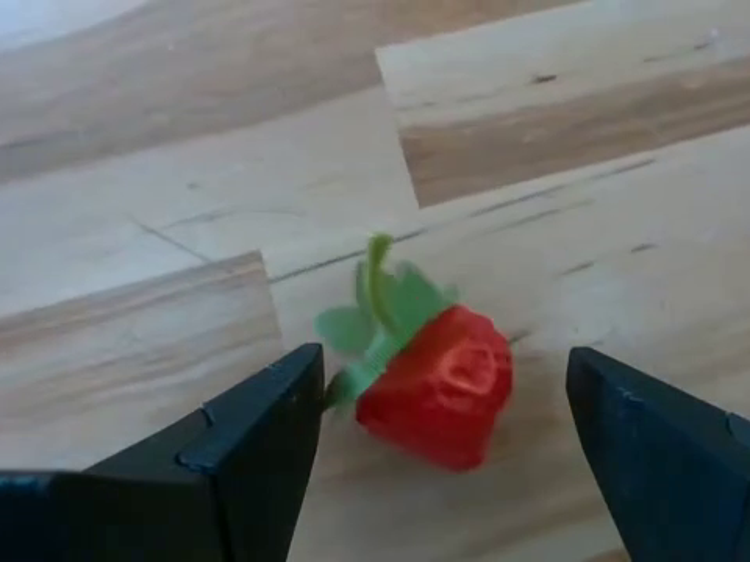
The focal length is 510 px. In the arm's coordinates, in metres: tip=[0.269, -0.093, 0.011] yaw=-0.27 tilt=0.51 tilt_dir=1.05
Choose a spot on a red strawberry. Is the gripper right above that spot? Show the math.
Red strawberry: at (438, 383)
Going straight down, the gripper lands at: (443, 373)
Offset right in the picture ≈ -0.005 m
Offset up in the picture ≈ -0.001 m
Picture right, in the arm's axes = (cos(yaw), sin(yaw)) = (cos(-0.27), sin(-0.27)) = (0.964, -0.267)
Picture up, in the arm's axes = (-sin(yaw), cos(yaw)) = (0.267, 0.964)
Move = offset right × picture right + offset up × picture up = -0.005 × (0.964, -0.267) + (-0.001) × (0.267, 0.964) = (-0.005, 0.000) m
Target = tip + move = (0.269, -0.093) + (-0.005, 0.000) = (0.264, -0.093) m
Distance to move = √((-0.005)² + 0.000²) = 0.005 m
Lined up (within 0.02 m)? 0.005 < 0.02, so yes
